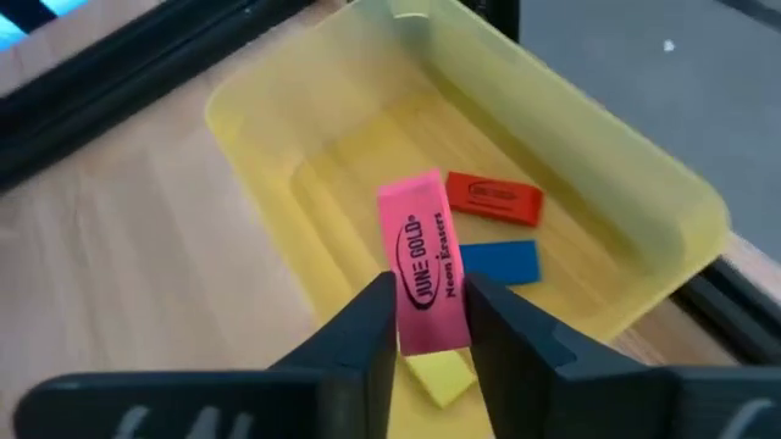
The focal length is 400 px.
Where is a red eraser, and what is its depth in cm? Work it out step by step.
Pixel: (494, 198)
Endpoints: (490, 217), (496, 181)
Apparent size = √((496 − 490)² + (217 − 181)²) = 36 px
Physical size ≈ 1.9 cm
Depth = focal length × physical size / apparent size = 400 × 1.9 / 36 = 21.1 cm
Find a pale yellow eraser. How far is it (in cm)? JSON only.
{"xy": [439, 371], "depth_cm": 17.9}
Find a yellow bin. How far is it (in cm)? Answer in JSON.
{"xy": [610, 207], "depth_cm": 17.0}
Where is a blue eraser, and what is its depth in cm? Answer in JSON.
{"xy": [499, 261], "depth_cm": 18.8}
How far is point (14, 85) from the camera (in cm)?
31.7
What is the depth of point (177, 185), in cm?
25.7
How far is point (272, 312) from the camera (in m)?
0.206
